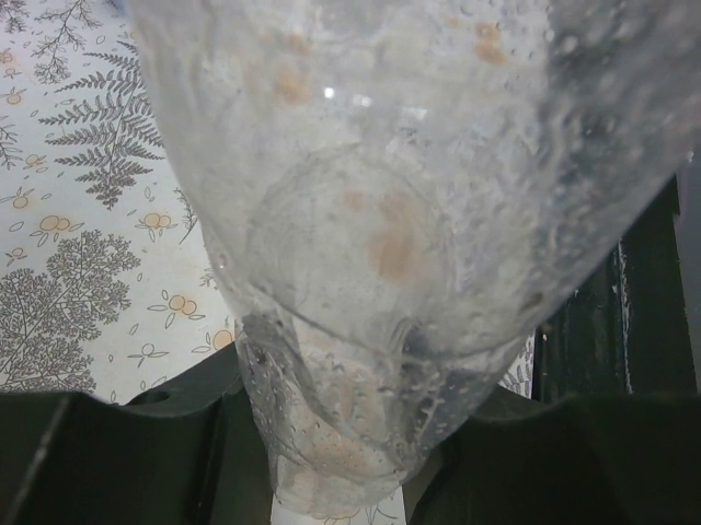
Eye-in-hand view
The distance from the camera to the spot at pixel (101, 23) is 34.5 cm.
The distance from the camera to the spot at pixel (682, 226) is 37.3 cm.
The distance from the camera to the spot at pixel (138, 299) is 25.5 cm.
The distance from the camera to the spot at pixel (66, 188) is 27.6 cm.
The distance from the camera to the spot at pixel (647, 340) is 31.3 cm.
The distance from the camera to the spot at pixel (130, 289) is 25.6 cm.
